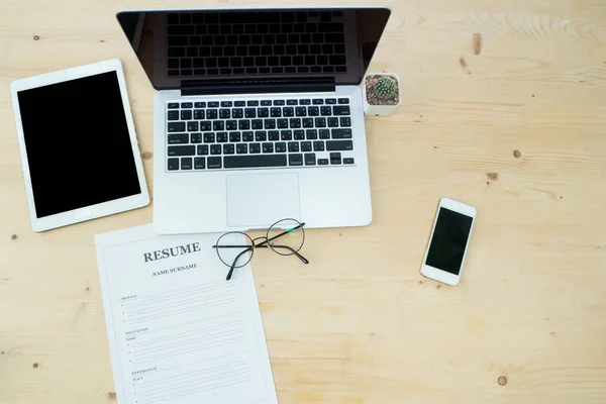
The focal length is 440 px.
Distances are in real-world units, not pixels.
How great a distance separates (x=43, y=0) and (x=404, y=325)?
2.86 feet

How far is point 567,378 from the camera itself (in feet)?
2.41

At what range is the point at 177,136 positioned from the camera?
0.75m

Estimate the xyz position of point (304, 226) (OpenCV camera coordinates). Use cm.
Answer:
(0, 4, 74)

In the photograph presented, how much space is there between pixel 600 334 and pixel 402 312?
342 millimetres

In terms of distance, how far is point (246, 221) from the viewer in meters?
0.74

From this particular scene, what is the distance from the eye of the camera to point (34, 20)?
81 cm

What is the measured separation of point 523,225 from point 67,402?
0.82 metres

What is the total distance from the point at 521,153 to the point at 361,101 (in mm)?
309

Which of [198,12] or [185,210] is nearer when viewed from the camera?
[198,12]

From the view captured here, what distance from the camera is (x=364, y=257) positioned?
75cm

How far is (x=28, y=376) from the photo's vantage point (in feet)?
2.31

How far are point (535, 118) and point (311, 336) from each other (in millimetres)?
569

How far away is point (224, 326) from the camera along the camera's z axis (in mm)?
717

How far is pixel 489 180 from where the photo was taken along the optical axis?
0.79 metres

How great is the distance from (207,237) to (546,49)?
720mm

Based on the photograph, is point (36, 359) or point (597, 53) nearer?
point (36, 359)

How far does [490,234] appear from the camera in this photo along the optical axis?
30.4 inches

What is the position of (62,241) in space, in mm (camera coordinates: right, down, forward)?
(-405, 67, 740)

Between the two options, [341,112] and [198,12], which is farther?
[341,112]

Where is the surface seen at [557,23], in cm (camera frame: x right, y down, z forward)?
(49, -34, 84)
